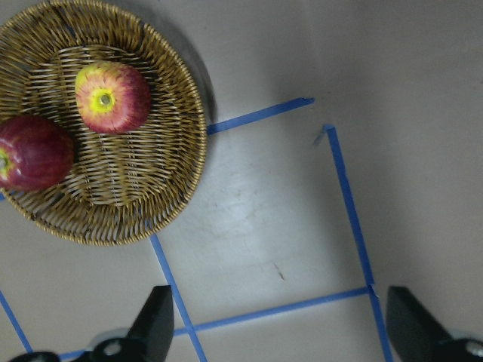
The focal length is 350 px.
Query: Give three numbers, x, y, z, in cm: the position of the apple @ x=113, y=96 relative to the camera, with axes x right, y down, z forward.
Result: (-11.9, -7.9, 32.1)
